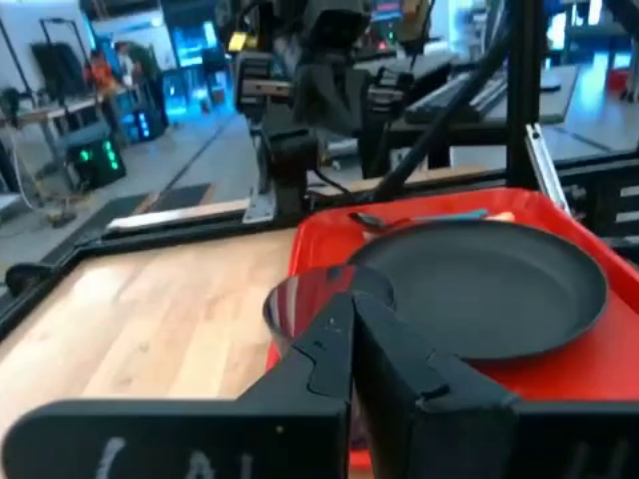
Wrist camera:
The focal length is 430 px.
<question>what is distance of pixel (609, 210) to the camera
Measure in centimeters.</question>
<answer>Maybe 68 cm.</answer>
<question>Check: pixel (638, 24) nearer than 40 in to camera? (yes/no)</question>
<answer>Yes.</answer>
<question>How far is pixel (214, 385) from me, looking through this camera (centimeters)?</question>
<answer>Its depth is about 40 cm.</answer>
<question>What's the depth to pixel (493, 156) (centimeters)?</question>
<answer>It's roughly 83 cm from the lens.</answer>
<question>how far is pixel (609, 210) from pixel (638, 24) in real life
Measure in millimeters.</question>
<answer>Around 278 mm.</answer>
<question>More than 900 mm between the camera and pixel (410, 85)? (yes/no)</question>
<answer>No.</answer>
